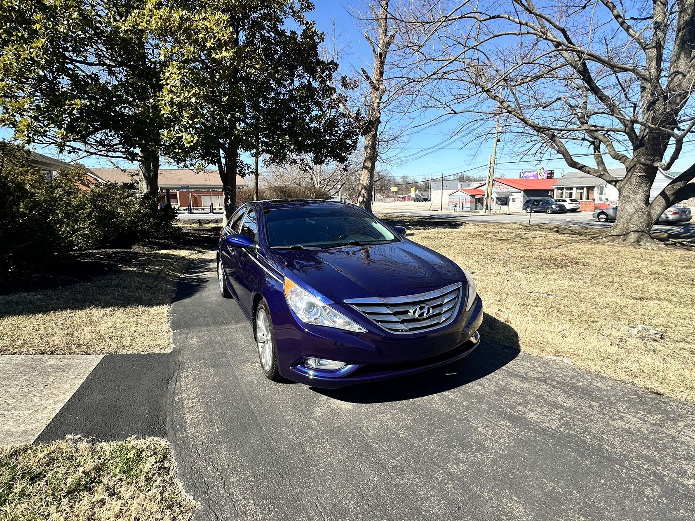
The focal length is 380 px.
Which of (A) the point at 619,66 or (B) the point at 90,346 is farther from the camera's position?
(A) the point at 619,66

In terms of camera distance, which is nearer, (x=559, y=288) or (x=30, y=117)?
(x=559, y=288)

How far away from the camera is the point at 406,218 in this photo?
1029 inches

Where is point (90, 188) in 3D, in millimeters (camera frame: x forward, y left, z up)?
(10258, 6963, 1963)

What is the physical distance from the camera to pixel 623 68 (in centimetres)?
826

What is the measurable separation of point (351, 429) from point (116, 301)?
423cm

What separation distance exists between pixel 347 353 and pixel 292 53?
11.4 metres

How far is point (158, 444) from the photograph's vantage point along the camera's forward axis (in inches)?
94.6

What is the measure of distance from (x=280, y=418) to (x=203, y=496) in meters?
0.77

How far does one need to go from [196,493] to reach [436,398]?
175cm

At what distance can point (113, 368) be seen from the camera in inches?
134

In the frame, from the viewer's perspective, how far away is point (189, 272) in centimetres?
799

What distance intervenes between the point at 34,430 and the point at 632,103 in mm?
11267

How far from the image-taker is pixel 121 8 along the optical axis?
9.60 metres

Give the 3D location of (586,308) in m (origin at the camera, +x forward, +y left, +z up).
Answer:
(5.05, -3.11, -0.62)

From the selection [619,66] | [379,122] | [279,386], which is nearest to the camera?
[279,386]

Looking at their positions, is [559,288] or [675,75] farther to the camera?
[675,75]

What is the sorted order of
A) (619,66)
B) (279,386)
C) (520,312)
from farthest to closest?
(619,66), (520,312), (279,386)

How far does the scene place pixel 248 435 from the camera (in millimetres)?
2524

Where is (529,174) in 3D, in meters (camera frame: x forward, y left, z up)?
(70.96, -33.74, 15.93)

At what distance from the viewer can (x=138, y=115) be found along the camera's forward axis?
9361 millimetres

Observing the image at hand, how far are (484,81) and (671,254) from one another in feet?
20.8

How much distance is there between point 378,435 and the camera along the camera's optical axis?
252 cm
